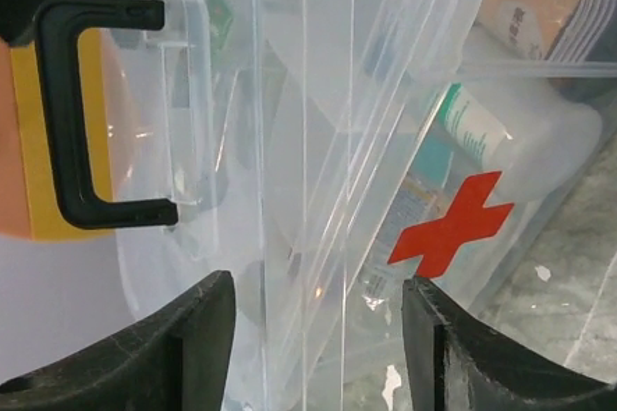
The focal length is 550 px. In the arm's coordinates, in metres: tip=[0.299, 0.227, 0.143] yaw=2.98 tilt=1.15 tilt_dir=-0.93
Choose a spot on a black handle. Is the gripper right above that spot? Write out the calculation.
Black handle: pixel (66, 18)
Spot straight below the gripper: (341, 277)
Offset right in the picture ≈ -0.083 m
Offset up in the picture ≈ 0.075 m
Picture right, in the arm's axes = (cos(yaw), sin(yaw)) = (cos(2.98), sin(2.98)) = (-0.987, 0.161)
Picture up, in the arm's axes = (-sin(yaw), cos(yaw)) = (-0.161, -0.987)
Move = offset right × picture right + offset up × picture up = -0.083 × (-0.987, 0.161) + 0.075 × (-0.161, -0.987) = (0.070, -0.087) m
Goal = tip + move = (0.299, 0.227) + (0.070, -0.087) = (0.369, 0.140) m
Length of the move = √(0.070² + (-0.087)²) = 0.112 m
Lined up (within 0.02 m)? 0.112 ≥ 0.02, so no
